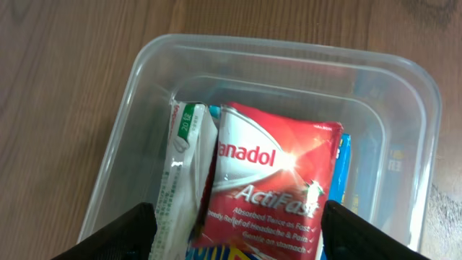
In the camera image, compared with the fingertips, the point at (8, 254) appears lower.
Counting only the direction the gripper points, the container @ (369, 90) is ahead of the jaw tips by 4.0 in.
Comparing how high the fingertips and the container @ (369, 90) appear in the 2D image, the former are lower.
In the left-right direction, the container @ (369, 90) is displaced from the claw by 4.1 in right.
